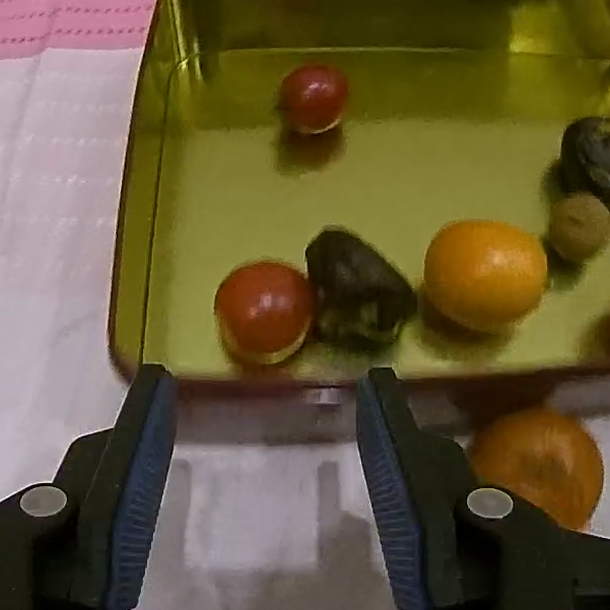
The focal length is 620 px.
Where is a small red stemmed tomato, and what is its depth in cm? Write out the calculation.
Pixel: (318, 89)
Endpoints: (314, 64), (314, 134)
Apparent size = 134 − 64 = 70 px
Real size ≈ 2.7 cm
Distance = focal length × real size / apparent size = 620 × 2.7 / 70 = 23.9 cm
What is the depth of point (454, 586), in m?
0.064
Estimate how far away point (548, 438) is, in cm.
14.7
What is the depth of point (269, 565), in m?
0.158
